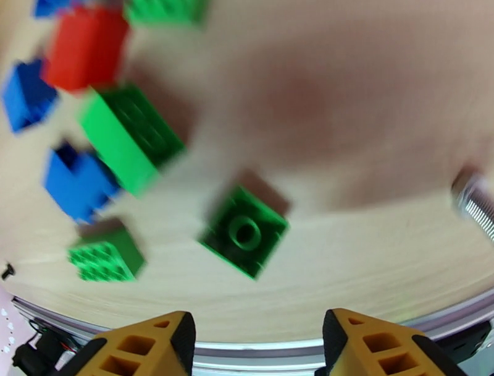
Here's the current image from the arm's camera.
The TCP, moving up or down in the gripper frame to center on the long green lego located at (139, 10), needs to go 118 mm up.
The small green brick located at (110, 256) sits 110 mm from the gripper's fingertips.
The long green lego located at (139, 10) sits 137 mm from the gripper's fingertips.
